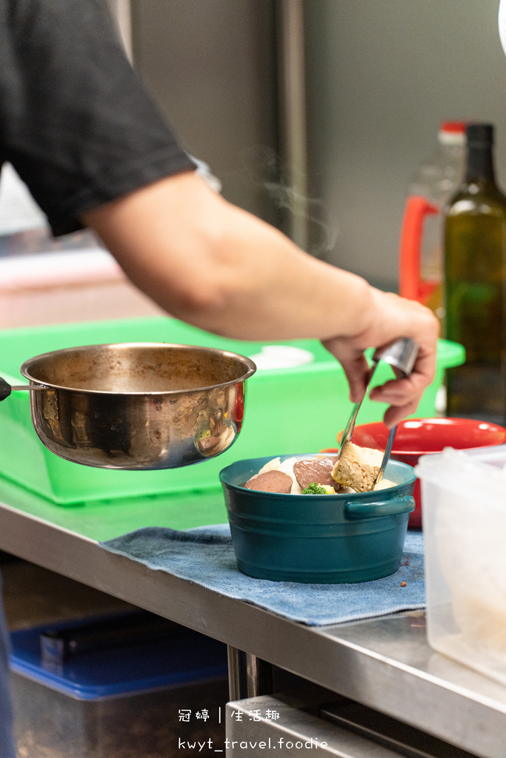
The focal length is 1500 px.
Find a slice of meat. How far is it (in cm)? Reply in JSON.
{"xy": [270, 482], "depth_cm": 142.0}
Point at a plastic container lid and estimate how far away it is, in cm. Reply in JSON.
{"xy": [121, 664], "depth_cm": 179.3}
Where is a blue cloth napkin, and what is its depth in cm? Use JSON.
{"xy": [273, 596], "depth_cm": 137.8}
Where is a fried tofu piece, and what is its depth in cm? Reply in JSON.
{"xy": [357, 467], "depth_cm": 141.0}
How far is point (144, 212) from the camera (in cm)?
105.2
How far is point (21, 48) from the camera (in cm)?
105.4
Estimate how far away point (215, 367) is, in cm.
151.5
